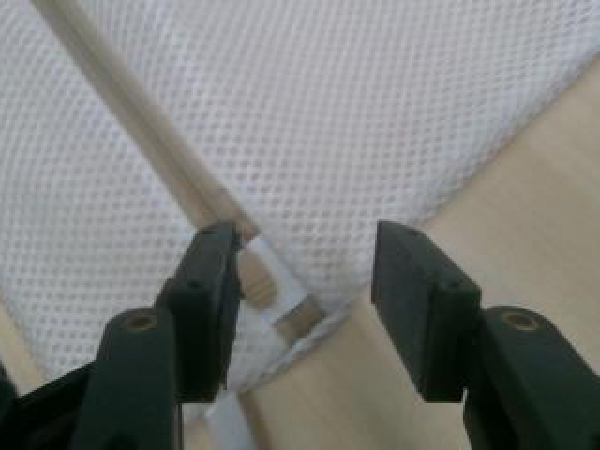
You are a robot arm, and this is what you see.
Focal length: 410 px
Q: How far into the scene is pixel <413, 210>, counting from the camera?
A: 133 millimeters.
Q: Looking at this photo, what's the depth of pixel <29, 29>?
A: 149 millimeters.
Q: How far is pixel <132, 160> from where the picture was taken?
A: 140 millimeters.
